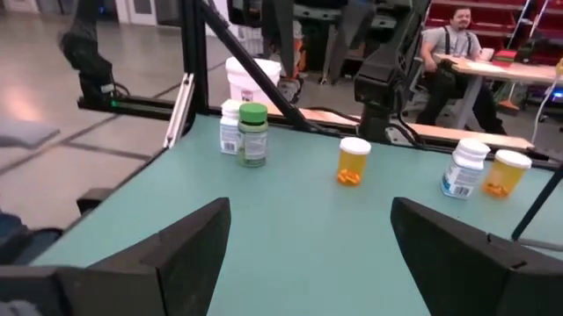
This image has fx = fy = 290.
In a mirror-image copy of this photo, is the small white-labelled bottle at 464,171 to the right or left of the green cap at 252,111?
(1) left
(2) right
1
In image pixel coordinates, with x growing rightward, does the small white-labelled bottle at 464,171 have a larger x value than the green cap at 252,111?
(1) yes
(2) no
1
